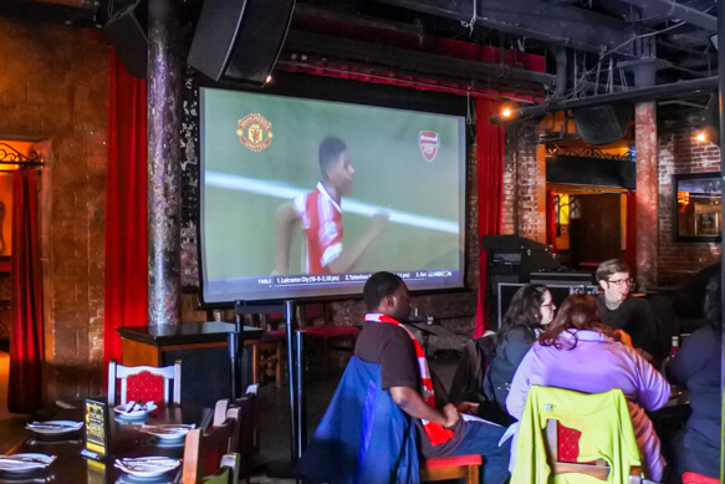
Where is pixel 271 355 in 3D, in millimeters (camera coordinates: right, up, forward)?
(-828, -1032, 7200)

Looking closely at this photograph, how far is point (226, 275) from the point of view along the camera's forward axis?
694 centimetres

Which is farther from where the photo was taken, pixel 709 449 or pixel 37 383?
pixel 37 383

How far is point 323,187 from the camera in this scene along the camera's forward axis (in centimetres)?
757

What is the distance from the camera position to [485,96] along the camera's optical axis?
28.2 ft

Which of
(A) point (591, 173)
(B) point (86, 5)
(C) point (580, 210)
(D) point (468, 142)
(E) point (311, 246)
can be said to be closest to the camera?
(B) point (86, 5)

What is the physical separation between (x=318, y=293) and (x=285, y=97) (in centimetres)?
184

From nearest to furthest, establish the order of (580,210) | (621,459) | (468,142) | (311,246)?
(621,459), (311,246), (468,142), (580,210)

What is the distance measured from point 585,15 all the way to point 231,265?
3.86 meters

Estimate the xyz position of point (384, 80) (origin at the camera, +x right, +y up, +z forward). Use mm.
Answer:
(208, 1504, 7428)

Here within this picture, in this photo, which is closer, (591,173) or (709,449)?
(709,449)

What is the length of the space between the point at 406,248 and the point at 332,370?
1.52 m

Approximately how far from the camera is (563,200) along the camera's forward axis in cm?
1417

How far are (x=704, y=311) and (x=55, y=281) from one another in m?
4.91

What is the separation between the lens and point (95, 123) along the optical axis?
651 centimetres

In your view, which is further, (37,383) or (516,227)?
(516,227)

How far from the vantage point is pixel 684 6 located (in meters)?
5.90

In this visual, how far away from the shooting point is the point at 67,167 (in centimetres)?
638

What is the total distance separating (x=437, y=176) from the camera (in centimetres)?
849

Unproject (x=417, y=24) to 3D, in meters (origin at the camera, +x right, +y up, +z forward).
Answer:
(0.53, 2.09, 7.67)

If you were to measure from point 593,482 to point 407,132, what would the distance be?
19.1 feet

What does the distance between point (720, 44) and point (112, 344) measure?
532 cm

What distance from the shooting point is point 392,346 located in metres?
3.10
